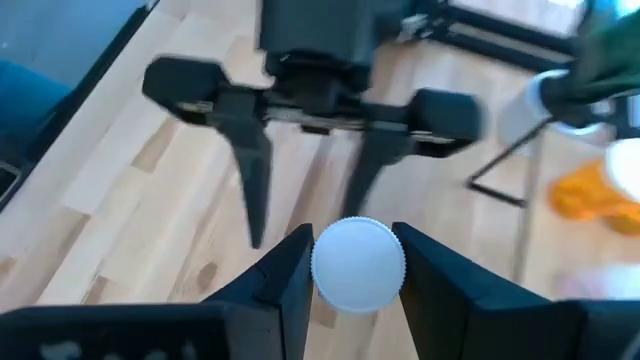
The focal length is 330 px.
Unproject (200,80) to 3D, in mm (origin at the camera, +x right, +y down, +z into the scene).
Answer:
(-70, -56, 181)

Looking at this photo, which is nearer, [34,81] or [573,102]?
[573,102]

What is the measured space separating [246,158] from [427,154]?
11.4 cm

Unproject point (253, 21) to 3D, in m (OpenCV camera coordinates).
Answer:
(-0.113, -0.248, 0.503)

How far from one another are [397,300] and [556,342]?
35.2 cm

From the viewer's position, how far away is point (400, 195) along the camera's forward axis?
0.416 meters

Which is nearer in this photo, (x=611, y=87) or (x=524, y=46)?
(x=611, y=87)

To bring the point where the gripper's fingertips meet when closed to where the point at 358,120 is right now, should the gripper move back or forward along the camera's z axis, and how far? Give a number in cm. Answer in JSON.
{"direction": "forward", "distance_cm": 8.3}

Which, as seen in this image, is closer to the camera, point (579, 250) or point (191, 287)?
point (579, 250)

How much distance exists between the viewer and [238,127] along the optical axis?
18.5 cm

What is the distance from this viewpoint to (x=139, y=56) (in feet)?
1.516

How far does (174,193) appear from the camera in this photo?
0.393 meters

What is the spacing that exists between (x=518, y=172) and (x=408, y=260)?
0.430 m

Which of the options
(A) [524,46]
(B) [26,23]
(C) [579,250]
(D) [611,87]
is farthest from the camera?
(B) [26,23]

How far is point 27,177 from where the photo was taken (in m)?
0.385

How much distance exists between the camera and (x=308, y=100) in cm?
17.5

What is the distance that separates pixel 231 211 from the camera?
39.1cm

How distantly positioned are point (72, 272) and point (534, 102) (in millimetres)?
575

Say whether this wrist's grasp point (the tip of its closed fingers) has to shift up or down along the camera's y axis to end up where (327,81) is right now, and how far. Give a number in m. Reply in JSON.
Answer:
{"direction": "up", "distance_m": 0.072}

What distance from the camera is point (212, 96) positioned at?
18.2 centimetres

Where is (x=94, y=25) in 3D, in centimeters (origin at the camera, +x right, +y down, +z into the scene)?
(-107.0, -71.4, 147.9)

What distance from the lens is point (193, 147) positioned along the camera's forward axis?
1.368 ft

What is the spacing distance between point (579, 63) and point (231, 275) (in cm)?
43.6

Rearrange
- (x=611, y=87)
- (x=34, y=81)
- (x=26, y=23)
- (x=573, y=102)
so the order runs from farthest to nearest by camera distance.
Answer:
(x=26, y=23) > (x=34, y=81) > (x=573, y=102) > (x=611, y=87)

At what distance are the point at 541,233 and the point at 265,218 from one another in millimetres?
218

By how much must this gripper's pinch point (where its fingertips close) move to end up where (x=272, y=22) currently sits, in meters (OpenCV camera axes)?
(-0.035, -0.092, 0.041)

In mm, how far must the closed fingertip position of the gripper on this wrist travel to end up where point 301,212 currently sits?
292
